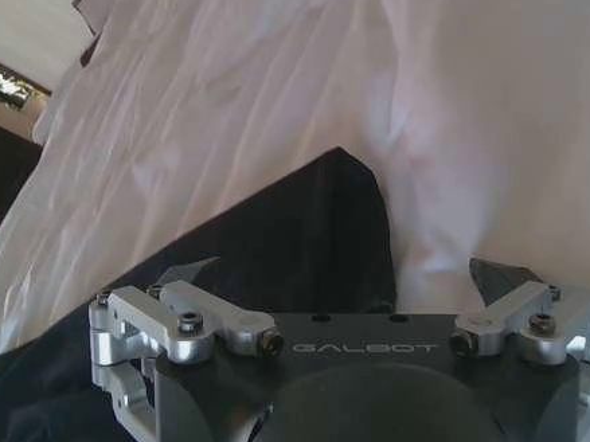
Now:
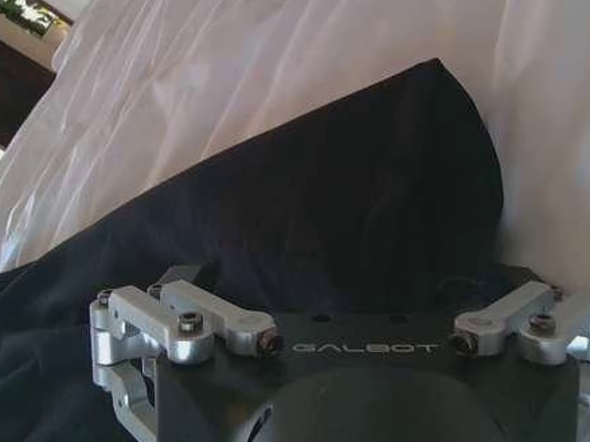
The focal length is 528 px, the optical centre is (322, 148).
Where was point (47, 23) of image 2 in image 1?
[25, 95]
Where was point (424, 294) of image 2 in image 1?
hidden
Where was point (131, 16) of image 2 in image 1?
[108, 98]
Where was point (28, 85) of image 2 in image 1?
[8, 158]
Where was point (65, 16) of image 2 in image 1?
[42, 87]
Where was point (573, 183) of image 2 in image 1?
[438, 244]
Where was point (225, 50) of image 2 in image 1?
[192, 135]
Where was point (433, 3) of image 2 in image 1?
[349, 98]
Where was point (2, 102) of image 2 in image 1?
out of view
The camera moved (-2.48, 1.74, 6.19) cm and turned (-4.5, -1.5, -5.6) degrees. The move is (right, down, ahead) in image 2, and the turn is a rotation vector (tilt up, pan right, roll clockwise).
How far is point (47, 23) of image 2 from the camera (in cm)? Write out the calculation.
In image 1: (25, 95)
Lens distortion: small
Corrected for the turn = (25, 95) rotated by (4.5, 1.5, 5.6) degrees = (48, 26)
Shift in y = 26 - 23 = 3 px, too small to triangulate
Depth by eye ~ 505.6 cm
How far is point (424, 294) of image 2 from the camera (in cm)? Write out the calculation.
In image 1: hidden, so can't triangulate
Depth by eye ~ 17.5 cm
